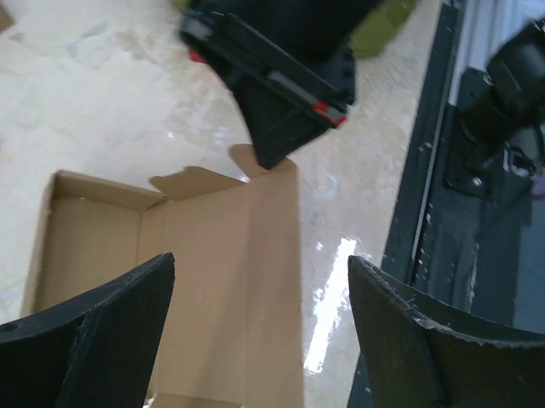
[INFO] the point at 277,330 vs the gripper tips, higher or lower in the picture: Lower.
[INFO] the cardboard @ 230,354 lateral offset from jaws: Left 2.8 cm.
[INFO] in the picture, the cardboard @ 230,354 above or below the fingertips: Below.
